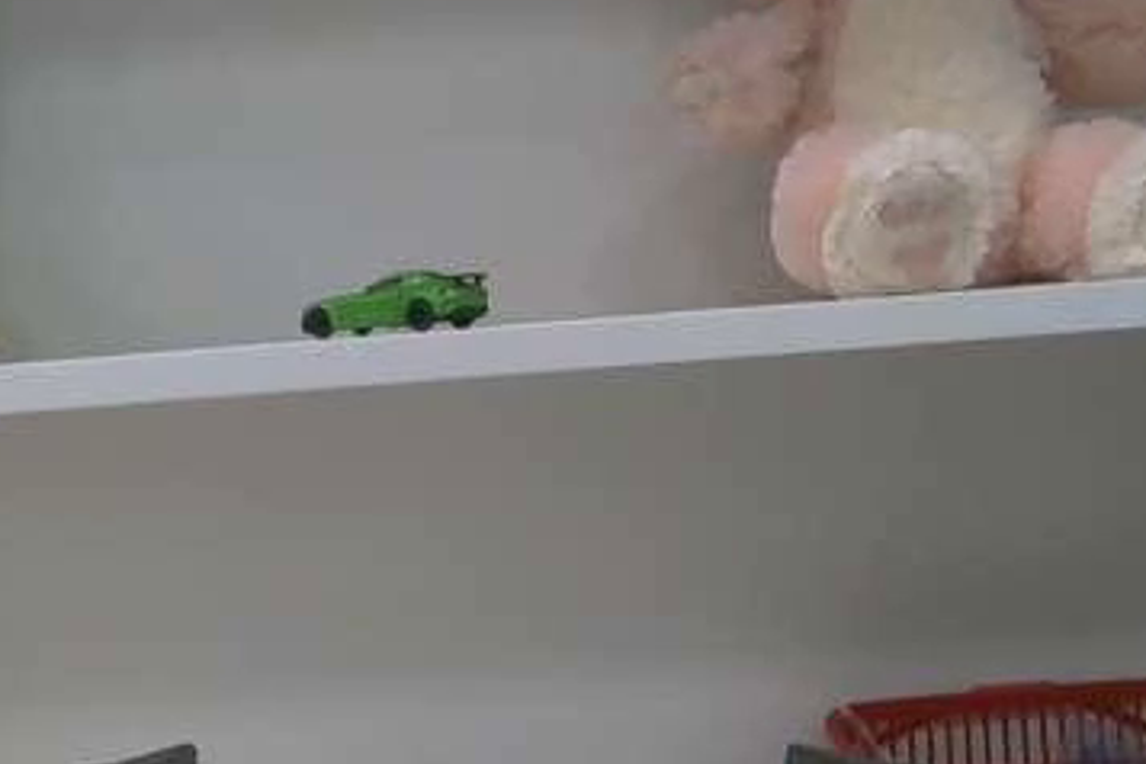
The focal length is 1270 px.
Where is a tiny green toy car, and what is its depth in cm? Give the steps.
Pixel: (393, 300)
Edges: (308, 310), (490, 293)
Size in the image = √((490 − 308)² + (310 − 293)²) = 183 px
Physical size ≈ 7.8 cm
Depth = focal length × physical size ÷ size in the image = 1270 × 7.8 ÷ 183 = 54.1 cm
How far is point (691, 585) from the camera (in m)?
0.722
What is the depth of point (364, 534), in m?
0.721
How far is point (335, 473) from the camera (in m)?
0.717
